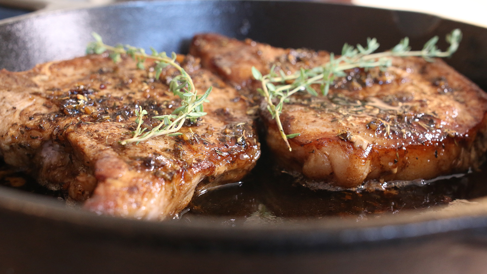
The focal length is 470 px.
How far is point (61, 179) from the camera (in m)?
0.156
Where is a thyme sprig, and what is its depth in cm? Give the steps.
Position in the image: (338, 69)
Edges: (263, 96), (461, 31)
Size in the image = √((461 - 263)² + (96 - 31)²) = 208 px
True size ≈ 8.5 cm
Depth = focal length × true size / size in the image = 470 × 8.5 / 208 = 19.2 cm
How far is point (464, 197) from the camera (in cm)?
16.7
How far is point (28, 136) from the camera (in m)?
0.154
